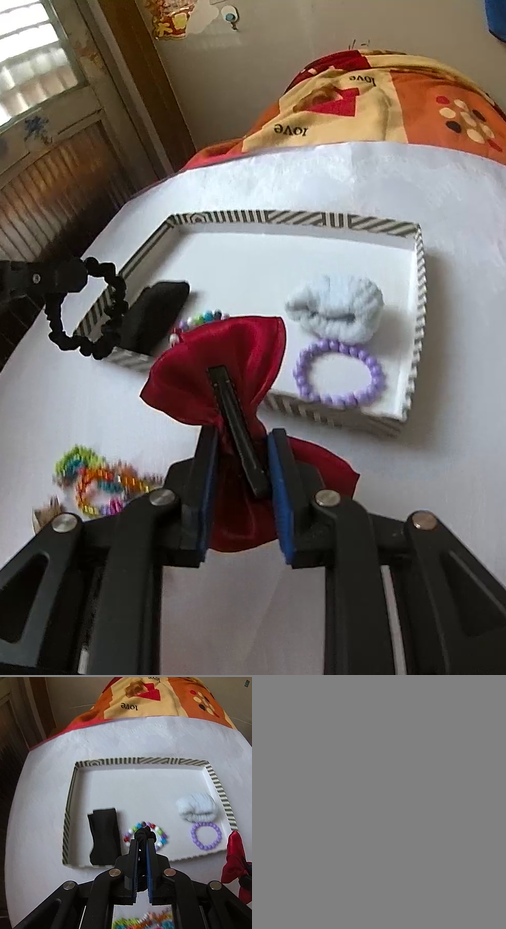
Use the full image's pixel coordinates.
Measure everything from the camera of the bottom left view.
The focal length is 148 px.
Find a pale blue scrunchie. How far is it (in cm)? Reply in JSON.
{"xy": [198, 806], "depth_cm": 27.3}
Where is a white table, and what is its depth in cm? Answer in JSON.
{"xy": [47, 812], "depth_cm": 27.1}
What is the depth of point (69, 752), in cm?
33.1
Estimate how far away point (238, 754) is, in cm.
42.3
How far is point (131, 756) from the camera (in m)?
0.348
